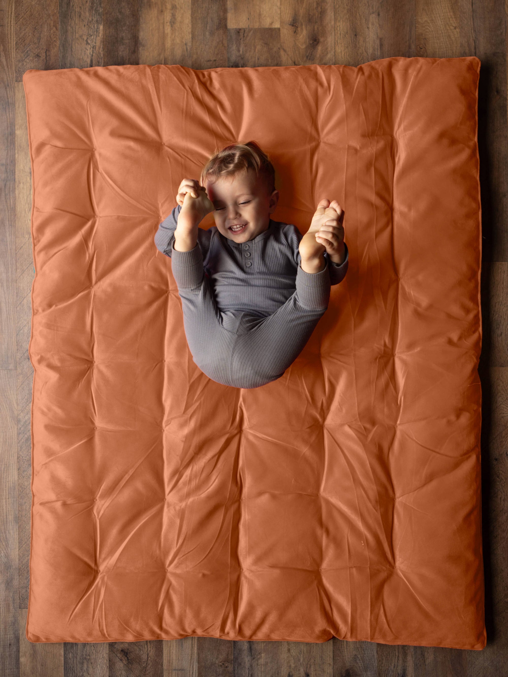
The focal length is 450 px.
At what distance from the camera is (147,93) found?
124 centimetres

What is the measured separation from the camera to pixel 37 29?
4.45ft

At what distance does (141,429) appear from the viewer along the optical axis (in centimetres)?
120

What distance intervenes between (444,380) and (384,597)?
593 millimetres

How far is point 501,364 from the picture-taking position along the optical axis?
4.30 ft

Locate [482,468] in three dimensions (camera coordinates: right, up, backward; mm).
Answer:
(671, -380, -1308)

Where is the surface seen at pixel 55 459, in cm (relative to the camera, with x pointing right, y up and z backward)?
(-53, -32, -120)

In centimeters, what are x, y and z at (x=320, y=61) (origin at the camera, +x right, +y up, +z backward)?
(20, 84, -135)

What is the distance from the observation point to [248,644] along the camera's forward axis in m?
1.27

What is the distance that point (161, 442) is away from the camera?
120 centimetres

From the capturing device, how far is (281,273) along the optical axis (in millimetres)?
1170

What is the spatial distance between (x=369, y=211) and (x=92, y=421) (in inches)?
37.2

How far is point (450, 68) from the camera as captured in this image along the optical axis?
4.01ft

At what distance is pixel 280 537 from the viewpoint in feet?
3.84

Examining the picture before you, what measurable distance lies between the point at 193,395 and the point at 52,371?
387 mm

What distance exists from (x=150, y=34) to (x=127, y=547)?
148cm

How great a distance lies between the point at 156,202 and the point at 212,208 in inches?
8.5

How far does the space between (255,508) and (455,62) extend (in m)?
1.33
